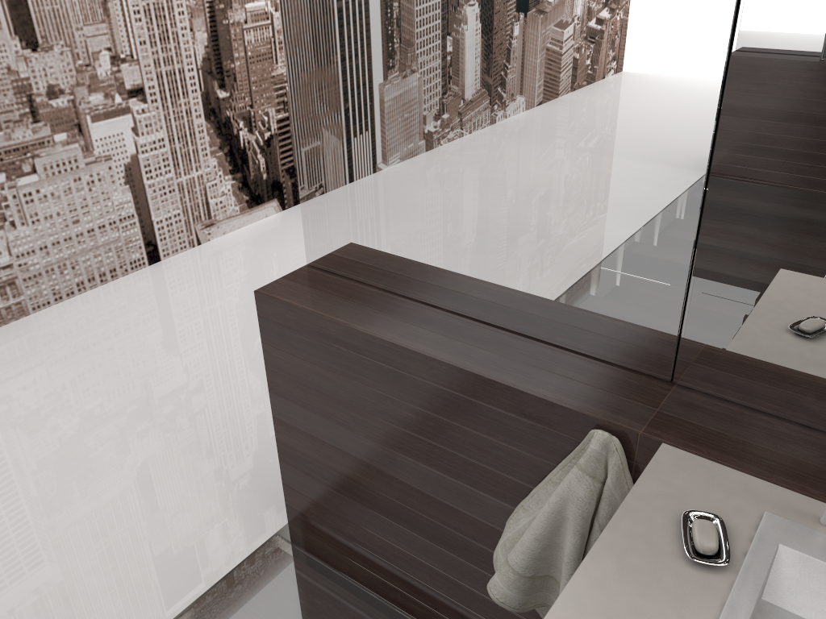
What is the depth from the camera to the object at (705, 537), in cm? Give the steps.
Edges: (705, 518), (705, 555)
True span parallel to the image plane ≈ 5.4 cm
Apparent span = 555 − 518 = 37 px
Focal length ≈ 720 px
Distance from the camera = focal length × true span ÷ apparent span = 720 × 5.4 ÷ 37 = 105.1 cm
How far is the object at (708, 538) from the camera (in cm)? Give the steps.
Edges: (705, 511), (705, 564)
True span parallel to the image plane ≈ 7.9 cm
Apparent span = 564 − 511 = 53 px
Distance from the camera = focal length × true span ÷ apparent span = 720 × 7.9 ÷ 53 = 107.3 cm
